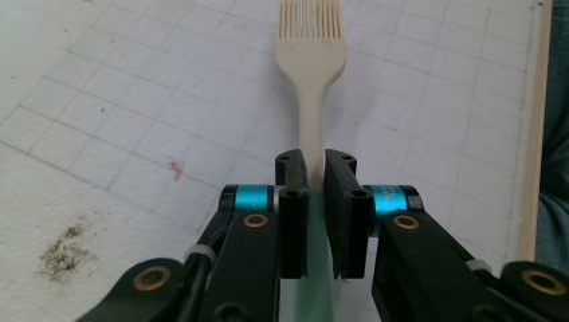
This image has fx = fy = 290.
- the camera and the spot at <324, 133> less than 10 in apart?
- yep
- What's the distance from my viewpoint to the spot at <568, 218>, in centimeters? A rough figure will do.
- 21 cm
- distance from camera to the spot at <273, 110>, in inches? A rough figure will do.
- 6 in
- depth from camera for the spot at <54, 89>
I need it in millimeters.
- 153 mm
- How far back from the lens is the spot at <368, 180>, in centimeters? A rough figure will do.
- 13 cm
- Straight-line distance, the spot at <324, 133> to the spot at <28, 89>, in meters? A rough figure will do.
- 0.16 m
